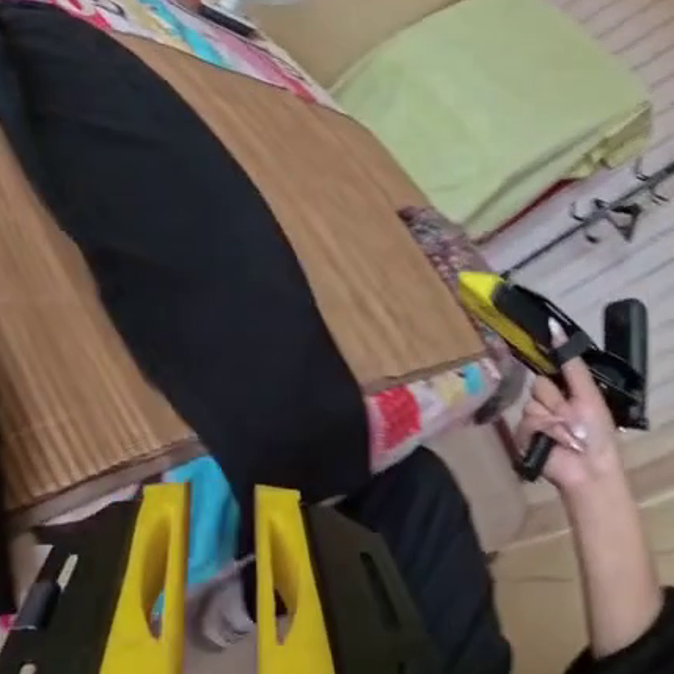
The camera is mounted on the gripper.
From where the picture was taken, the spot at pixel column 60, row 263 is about 34.5 cm away.
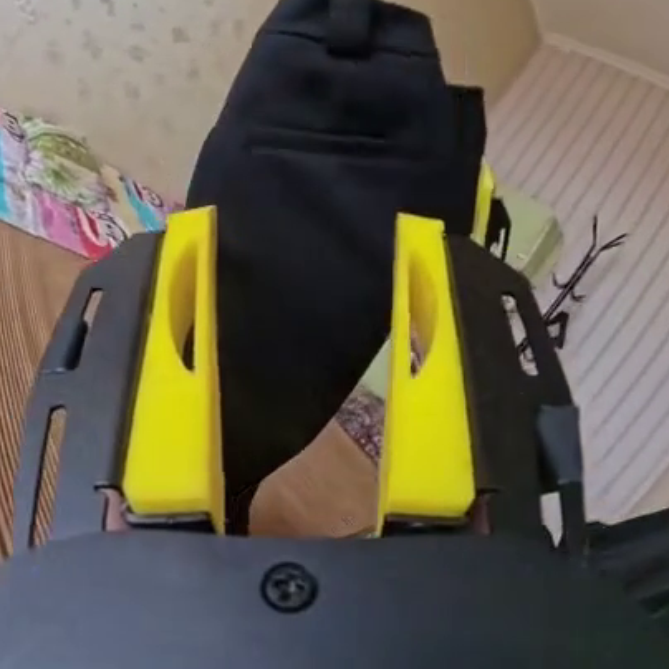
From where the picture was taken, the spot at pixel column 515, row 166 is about 328.1 cm away.
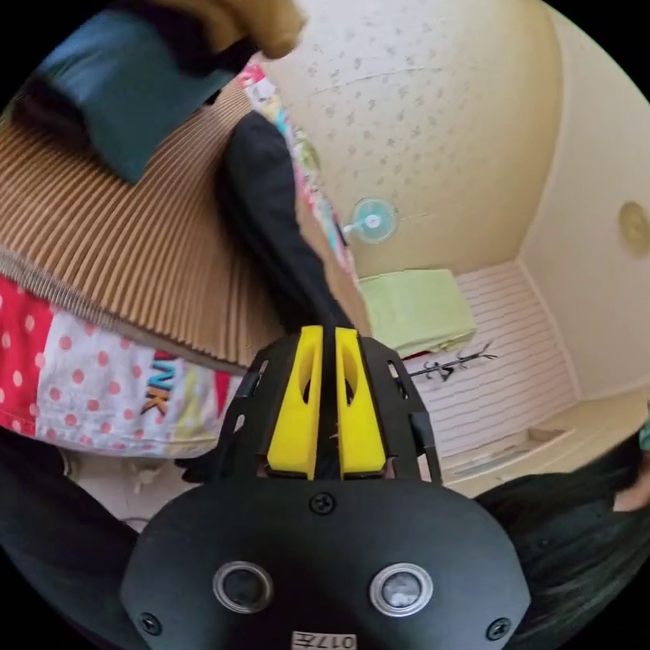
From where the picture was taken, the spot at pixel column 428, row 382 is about 283.5 cm away.
